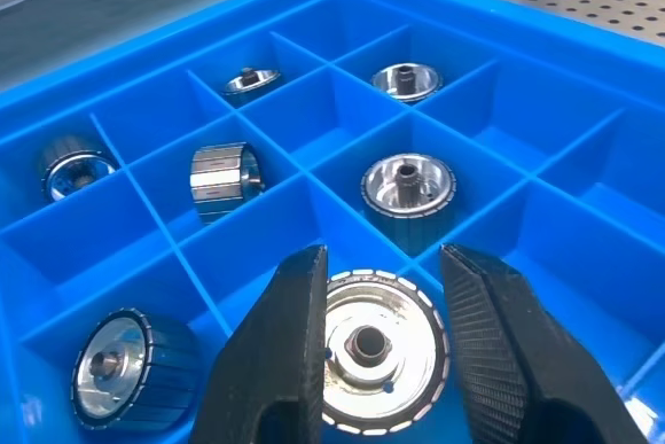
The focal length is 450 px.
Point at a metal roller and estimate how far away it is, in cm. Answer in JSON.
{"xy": [386, 367], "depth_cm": 10.0}
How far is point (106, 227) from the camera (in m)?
0.183
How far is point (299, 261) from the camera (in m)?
0.095
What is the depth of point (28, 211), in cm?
18.8
